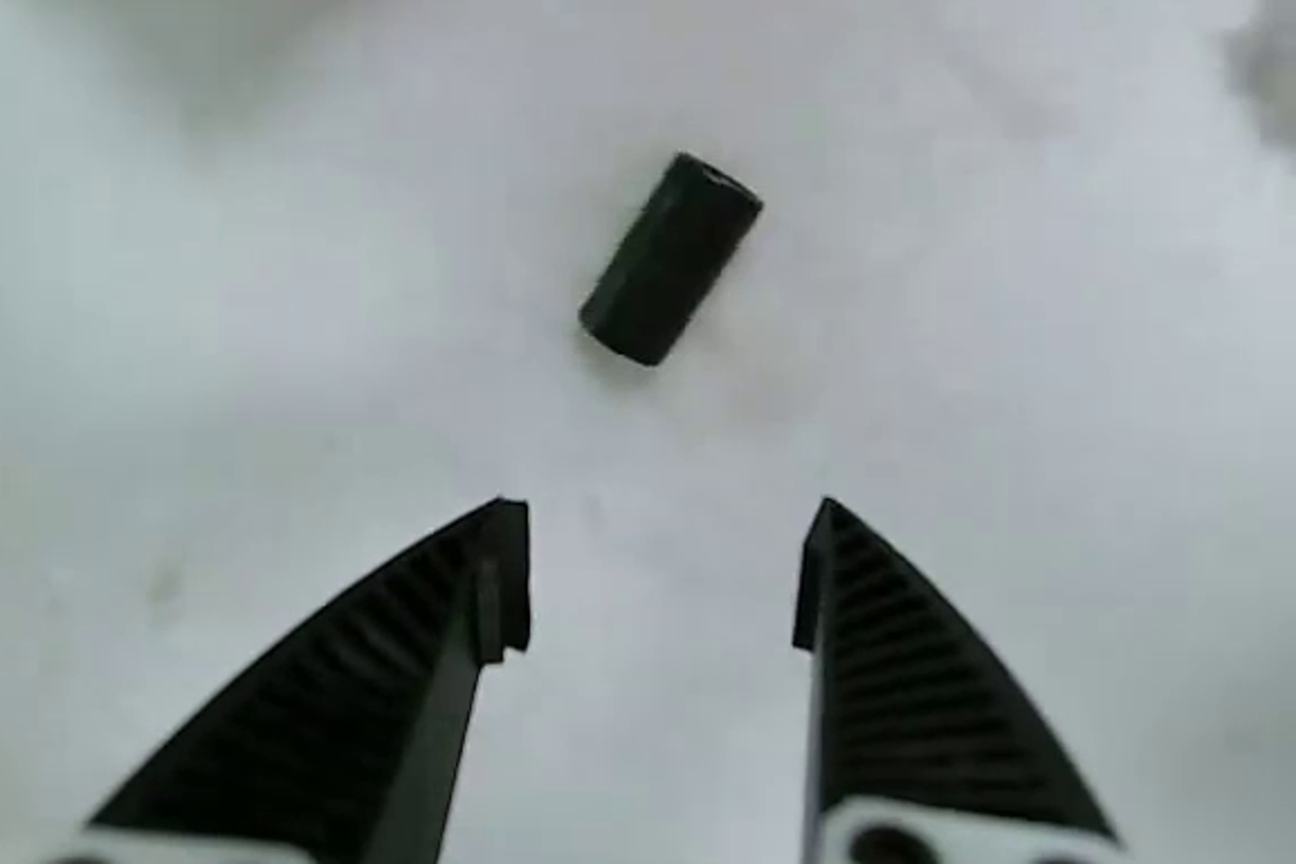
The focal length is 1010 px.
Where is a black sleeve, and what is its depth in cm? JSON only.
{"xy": [672, 263], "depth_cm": 17.7}
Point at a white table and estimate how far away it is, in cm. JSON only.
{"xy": [1025, 191], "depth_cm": 18.0}
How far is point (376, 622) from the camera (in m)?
0.110
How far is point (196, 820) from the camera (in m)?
0.081
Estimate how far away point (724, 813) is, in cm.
22.4
